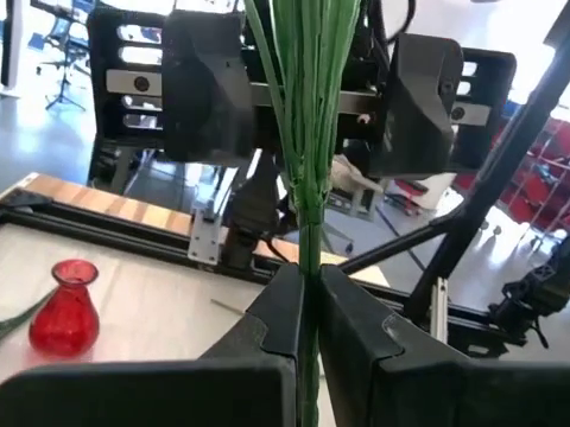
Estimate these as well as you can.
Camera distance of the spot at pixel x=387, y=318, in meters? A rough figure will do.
0.07 meters

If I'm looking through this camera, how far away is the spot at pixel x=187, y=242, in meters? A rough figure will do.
0.69 meters

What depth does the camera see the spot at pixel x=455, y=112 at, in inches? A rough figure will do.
7 inches

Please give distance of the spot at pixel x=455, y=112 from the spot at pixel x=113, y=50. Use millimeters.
150 millimeters

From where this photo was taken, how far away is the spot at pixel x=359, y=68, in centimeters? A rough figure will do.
18 centimeters

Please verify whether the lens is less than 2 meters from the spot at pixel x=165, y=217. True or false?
True

